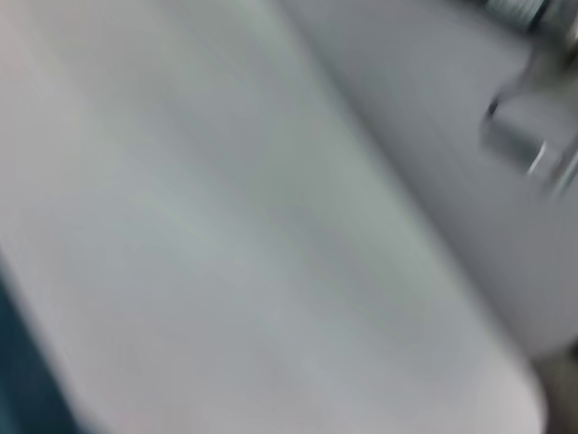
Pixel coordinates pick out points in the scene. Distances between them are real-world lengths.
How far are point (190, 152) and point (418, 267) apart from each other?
22.5 cm

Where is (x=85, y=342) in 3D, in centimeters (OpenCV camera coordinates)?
(-8.4, 5.2, 36.3)

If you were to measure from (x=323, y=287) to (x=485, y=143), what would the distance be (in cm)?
18.3

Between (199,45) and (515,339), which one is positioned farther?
(515,339)

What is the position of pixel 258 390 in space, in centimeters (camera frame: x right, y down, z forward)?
(-1.5, 8.5, 43.6)

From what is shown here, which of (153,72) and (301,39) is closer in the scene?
(153,72)

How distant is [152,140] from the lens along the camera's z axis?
46.5 centimetres

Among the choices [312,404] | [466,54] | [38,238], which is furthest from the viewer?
[466,54]

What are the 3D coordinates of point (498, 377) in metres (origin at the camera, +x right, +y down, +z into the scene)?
(0.150, 0.115, 0.651)

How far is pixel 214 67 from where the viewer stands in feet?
1.823

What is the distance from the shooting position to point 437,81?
62.3cm

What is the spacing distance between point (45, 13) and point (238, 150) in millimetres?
143

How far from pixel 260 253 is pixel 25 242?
0.162 m

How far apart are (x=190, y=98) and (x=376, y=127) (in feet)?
0.594

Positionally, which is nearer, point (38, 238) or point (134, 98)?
point (38, 238)

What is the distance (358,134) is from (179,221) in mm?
244

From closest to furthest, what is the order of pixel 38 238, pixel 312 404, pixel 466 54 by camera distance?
1. pixel 38 238
2. pixel 312 404
3. pixel 466 54

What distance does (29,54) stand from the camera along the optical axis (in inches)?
16.58

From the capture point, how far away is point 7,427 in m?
0.312

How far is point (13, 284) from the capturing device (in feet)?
1.136

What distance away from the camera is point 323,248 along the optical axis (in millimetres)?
552

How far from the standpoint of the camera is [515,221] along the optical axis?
0.649 m

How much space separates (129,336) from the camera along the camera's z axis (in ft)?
1.260
